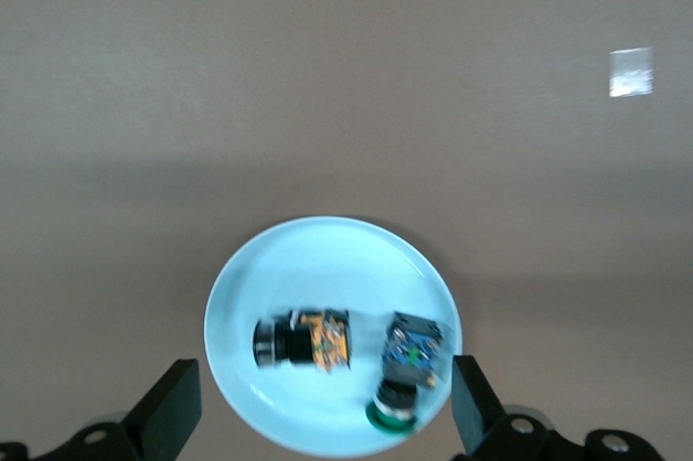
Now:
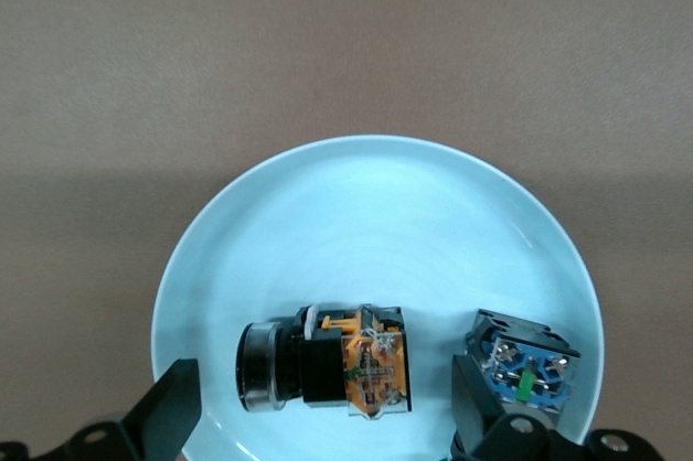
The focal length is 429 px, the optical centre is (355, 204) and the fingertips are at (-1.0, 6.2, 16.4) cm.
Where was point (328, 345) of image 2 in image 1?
[303, 332]
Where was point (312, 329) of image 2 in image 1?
[295, 323]
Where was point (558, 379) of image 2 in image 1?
[432, 352]
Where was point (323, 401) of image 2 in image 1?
[301, 363]
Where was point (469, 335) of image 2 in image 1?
[387, 326]
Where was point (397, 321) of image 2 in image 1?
[344, 318]
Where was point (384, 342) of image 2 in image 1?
[334, 330]
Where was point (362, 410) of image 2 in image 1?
[323, 369]
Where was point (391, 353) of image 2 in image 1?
[338, 336]
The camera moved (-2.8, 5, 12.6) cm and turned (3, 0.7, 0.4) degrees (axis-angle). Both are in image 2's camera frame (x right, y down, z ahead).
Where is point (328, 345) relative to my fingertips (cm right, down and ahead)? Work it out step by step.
Match in image 1: (303, 332)
Lens distortion: small
Without the rotation = (303, 332) rotated by (-3, -0.7, -0.4) degrees = (298, 357)
Parallax in x = 298 - 328 = -30 px
Pixels from centre = 298 - 355 = -57 px
Depth = (focal length * move right - pixels from centre * move ahead) / parallax = (429 * (-2.8) - (-57) * 12.6) / (-30) = (-1201.2 - (-718.2)) / (-30) = -483 / (-30) = 16.1 cm
Right of the camera = (x - centre x) * depth / focal length = (328 - 355) * 16.1 / 429 = -1.0 cm
Down from the camera = (y - centre y) * depth / focal length = (345 - 204) * 16.1 / 429 = 5.3 cm
From the fingertips = (right, down, depth) - fingertips = (-1.0, 5.3, 16.1) - (-1.0, 6.2, 16.4) = (0.0, -0.9, -0.3) cm
Is that point where the fingertips would close? yes
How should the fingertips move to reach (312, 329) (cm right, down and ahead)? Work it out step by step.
Match in image 1: (295, 323)
Lens distortion: small
Without the rotation = (295, 323) rotated by (-3, -0.7, -0.4) degrees = (290, 348)
Parallax in x = 290 - 312 = -22 px
Pixels from centre = 290 - 355 = -65 px
Depth = (focal length * move right - pixels from centre * move ahead) / parallax = (429 * (-2.8) - (-65) * 12.6) / (-22) = (-1201.2 - (-819)) / (-22) = -382.2 / (-22) = 17.4 cm
Right of the camera = (x - centre x) * depth / focal length = (312 - 355) * 17.4 / 429 = -1.7 cm
Down from the camera = (y - centre y) * depth / focal length = (329 - 204) * 17.4 / 429 = 5.1 cm
From the fingertips = (right, down, depth) - fingertips = (-1.7, 5.1, 17.4) - (-1.0, 6.2, 16.4) = (-0.7, -1.1, 1.0) cm
Is that point where the fingertips would close? maybe
